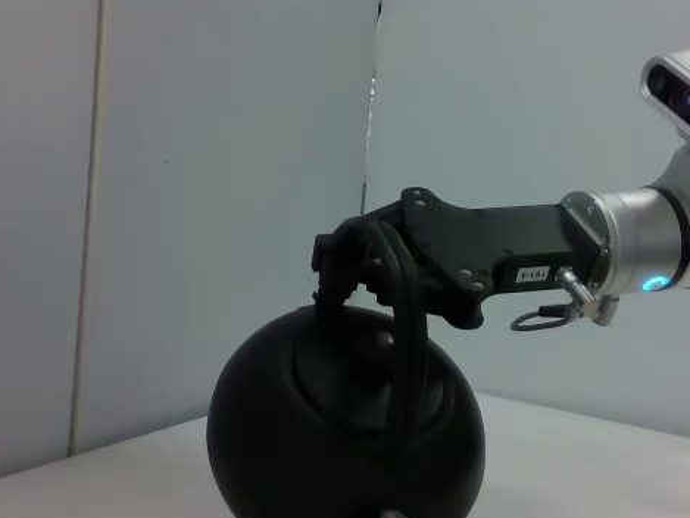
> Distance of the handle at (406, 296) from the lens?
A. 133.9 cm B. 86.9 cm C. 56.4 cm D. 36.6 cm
D
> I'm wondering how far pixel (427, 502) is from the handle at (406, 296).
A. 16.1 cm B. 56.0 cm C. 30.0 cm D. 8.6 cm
D
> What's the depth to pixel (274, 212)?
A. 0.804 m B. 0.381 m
A
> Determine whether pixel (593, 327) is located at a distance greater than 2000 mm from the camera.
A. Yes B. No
B
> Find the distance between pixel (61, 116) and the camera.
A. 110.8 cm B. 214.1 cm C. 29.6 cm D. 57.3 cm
D
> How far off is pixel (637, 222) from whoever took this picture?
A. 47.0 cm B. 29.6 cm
A
